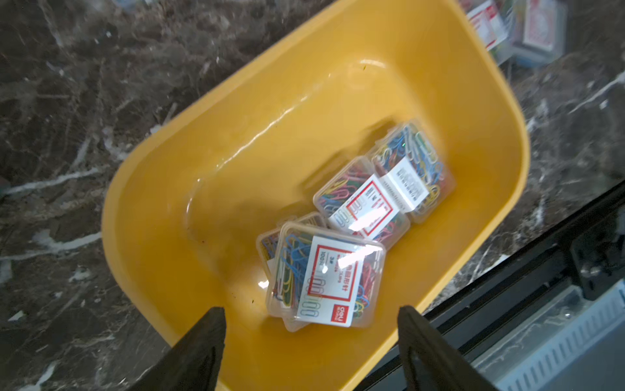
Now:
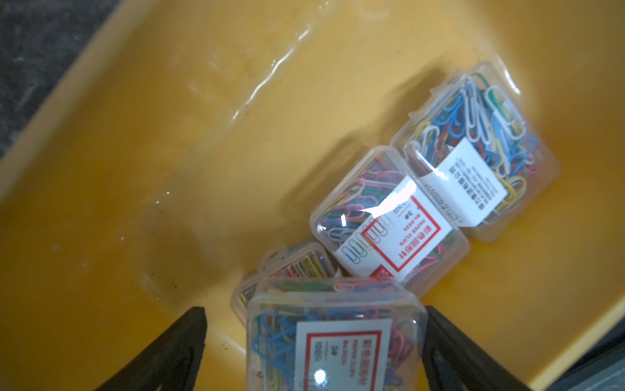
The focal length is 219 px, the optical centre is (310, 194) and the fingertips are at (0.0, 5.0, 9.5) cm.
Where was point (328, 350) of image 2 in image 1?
[328, 259]
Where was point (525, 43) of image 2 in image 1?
[434, 111]
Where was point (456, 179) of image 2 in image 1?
[400, 179]
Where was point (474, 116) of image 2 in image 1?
[410, 146]
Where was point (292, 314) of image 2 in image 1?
[306, 240]
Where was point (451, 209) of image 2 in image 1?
[398, 200]
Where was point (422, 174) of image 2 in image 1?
[382, 174]
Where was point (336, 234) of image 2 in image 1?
[329, 209]
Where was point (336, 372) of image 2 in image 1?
[331, 274]
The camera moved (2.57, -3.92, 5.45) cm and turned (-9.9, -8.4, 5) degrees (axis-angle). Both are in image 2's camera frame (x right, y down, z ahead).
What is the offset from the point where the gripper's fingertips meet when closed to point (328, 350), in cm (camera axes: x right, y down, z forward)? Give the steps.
Match in image 1: (328, 259)
Lens distortion: small
With the camera's turn undone = (328, 259) rotated by (9.9, 8.4, -5) degrees = (364, 217)
Shift in y = 217 - 350 = -133 px
Pixels from centre = 217 - 194 = 23 px
Depth = (focal length * move down - pixels from centre * move ahead) / shift = (219 * (-3.92) - 23 * 5.45) / (-133) = (-858.48 - 125.35) / (-133) = -983.83 / (-133) = 7.4 cm
Right of the camera ~ 0.6 cm
Down from the camera ~ 4.9 cm
Offset = (right, down, depth) - fingertips = (0.6, 4.9, 7.4) - (0.0, 5.0, 9.5) = (0.6, -0.1, -2.1) cm
If I closed now, would that point be between the fingertips? maybe
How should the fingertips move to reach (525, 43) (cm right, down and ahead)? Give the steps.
Match in image 1: (434, 111)
Lens distortion: small
With the camera's turn undone = (434, 111) rotated by (9.9, 8.4, -5) degrees = (485, 37)
Shift in x = 485 - 525 = -40 px
Pixels from centre = 485 - 310 = 175 px
Depth = (focal length * move right - pixels from centre * move ahead) / shift = (219 * 2.57 - 175 * 5.45) / (-40) = (562.83 - 953.75) / (-40) = -390.92 / (-40) = 9.8 cm
Right of the camera ~ 9.7 cm
Down from the camera ~ -6.4 cm
Offset = (right, down, depth) - fingertips = (9.7, -6.4, 9.8) - (0.0, 5.0, 9.5) = (9.7, -11.4, 0.3) cm
If I closed now, would that point be between the fingertips? no
